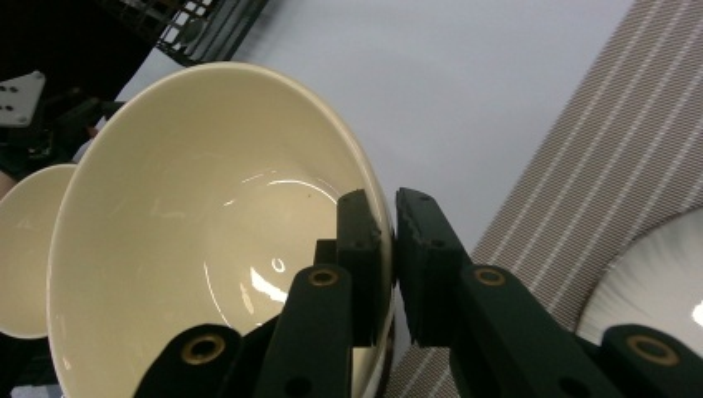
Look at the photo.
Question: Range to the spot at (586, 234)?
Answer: 19.9 cm

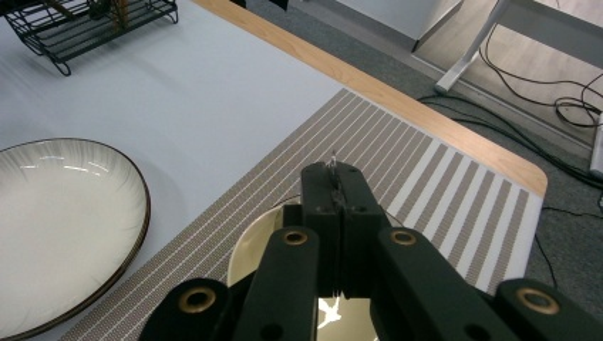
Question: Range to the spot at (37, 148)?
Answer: 30.1 cm

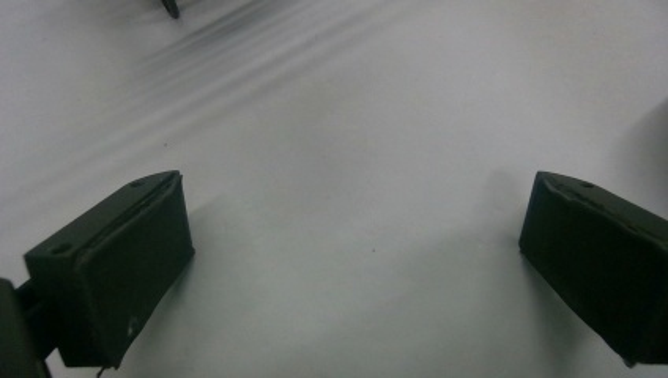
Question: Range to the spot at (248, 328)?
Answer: 9.1 cm

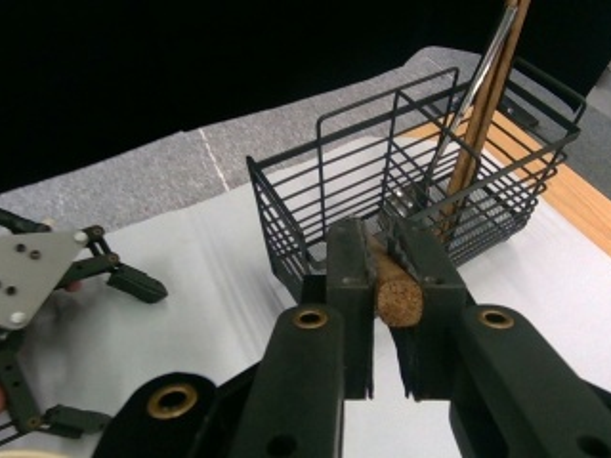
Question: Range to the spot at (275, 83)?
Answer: 115.9 cm

